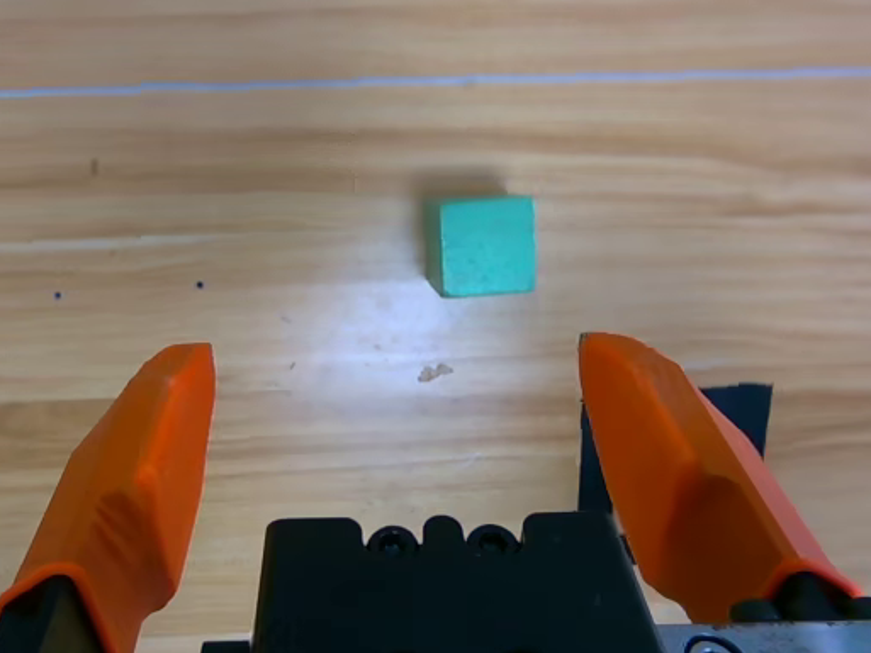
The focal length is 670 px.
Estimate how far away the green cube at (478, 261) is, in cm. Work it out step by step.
Real size ≈ 4.1 cm
Edges: (477, 198), (479, 296)
Apparent size = √((479 − 477)² + (296 − 198)²) = 98 px
Depth = focal length × real size ÷ apparent size = 670 × 4.1 ÷ 98 = 28.0 cm
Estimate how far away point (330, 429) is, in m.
0.339
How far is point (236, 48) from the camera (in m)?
0.293
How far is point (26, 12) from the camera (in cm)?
28.4
